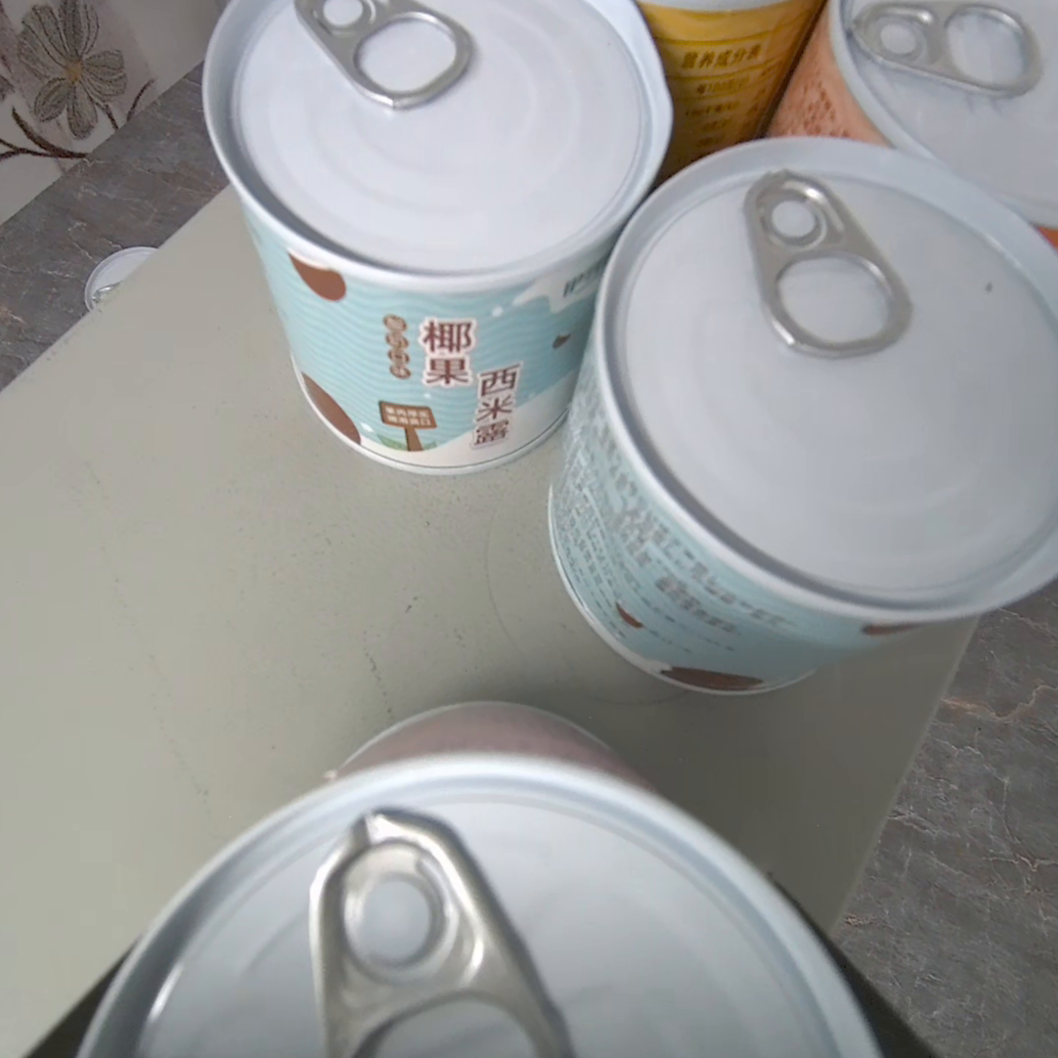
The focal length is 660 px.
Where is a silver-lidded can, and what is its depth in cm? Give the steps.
Position in the image: (843, 464)
Opposite edges: (725, 152), (899, 630)
Apparent size = sqrt((899 - 725)^2 + (630 - 152)^2) = 509 px
True size: about 7.3 cm
Depth = focal length * true size / apparent size = 660 * 7.3 / 509 = 9.5 cm
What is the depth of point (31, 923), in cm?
12.2
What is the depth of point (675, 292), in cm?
9.9
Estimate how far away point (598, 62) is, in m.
0.112
